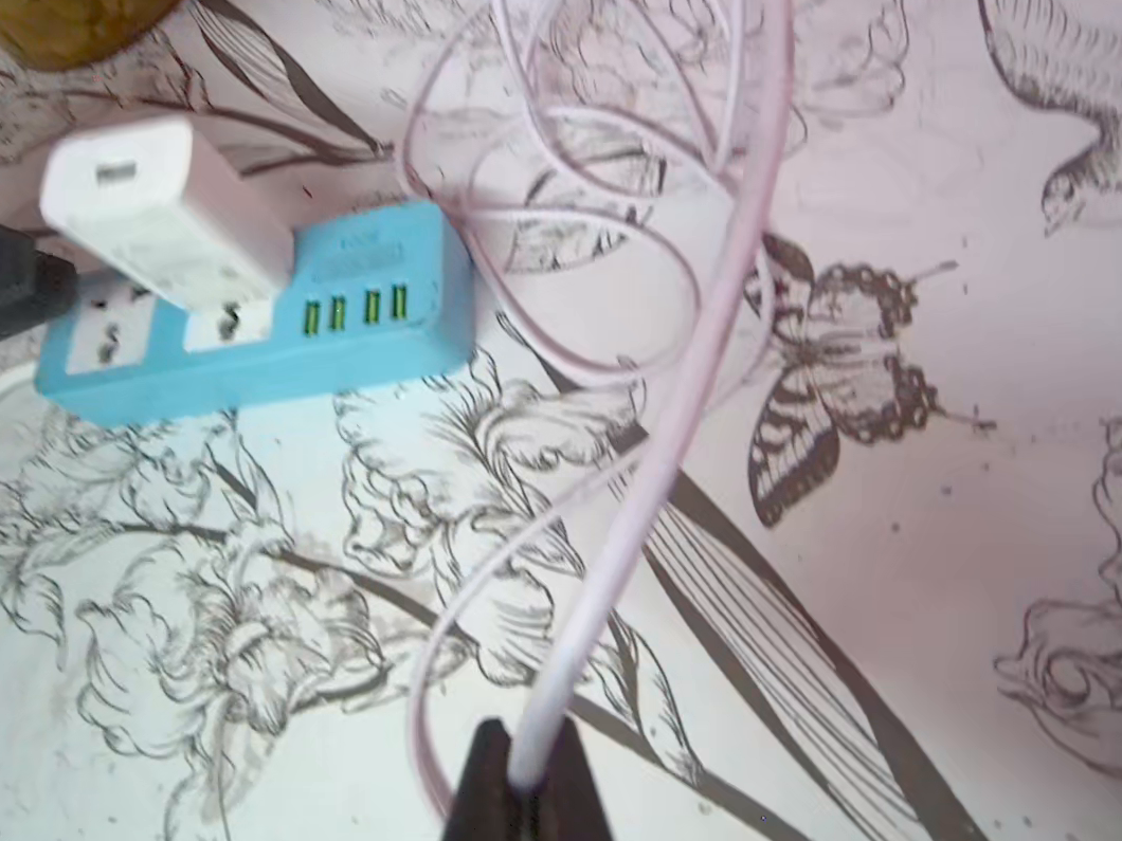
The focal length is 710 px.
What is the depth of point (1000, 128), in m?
0.232
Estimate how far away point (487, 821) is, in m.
0.074
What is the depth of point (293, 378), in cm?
24.6
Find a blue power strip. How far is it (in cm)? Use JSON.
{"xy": [374, 321], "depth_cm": 23.2}
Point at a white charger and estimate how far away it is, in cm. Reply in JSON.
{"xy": [141, 193], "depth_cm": 20.0}
